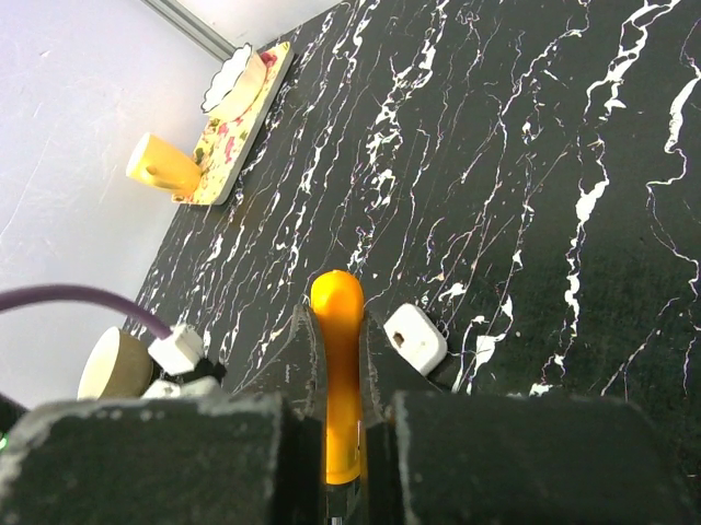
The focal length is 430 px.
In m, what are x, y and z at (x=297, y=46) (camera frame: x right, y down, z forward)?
(-0.094, -0.361, 0.696)

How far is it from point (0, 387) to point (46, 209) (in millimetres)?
293

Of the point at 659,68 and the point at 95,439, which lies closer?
the point at 95,439

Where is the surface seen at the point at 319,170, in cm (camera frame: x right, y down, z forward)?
(-4.1, -11.2, 49.3)

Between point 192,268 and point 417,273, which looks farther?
point 192,268

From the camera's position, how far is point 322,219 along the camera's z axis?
17.74 inches

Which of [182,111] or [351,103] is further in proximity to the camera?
[182,111]

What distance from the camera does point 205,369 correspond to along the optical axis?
0.205 m

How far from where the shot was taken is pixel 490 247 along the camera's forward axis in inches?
11.62

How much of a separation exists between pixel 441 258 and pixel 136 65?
726mm

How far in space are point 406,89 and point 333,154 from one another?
0.106 metres

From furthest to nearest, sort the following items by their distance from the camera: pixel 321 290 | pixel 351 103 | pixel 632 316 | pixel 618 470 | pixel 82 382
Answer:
pixel 82 382 > pixel 351 103 > pixel 632 316 > pixel 321 290 > pixel 618 470

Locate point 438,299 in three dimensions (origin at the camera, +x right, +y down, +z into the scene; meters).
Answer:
(0.060, 0.023, 0.308)

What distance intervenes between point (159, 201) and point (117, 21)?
0.313m

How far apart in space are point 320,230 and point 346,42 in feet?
0.978

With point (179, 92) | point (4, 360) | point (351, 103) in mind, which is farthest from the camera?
point (179, 92)

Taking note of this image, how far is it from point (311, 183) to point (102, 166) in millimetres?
469

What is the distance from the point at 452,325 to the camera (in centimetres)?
29.2

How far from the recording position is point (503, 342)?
26.2 centimetres

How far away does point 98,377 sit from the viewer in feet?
1.905

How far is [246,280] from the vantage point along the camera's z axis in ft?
1.677

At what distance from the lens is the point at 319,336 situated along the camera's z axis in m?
0.113

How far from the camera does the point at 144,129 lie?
77.9 centimetres
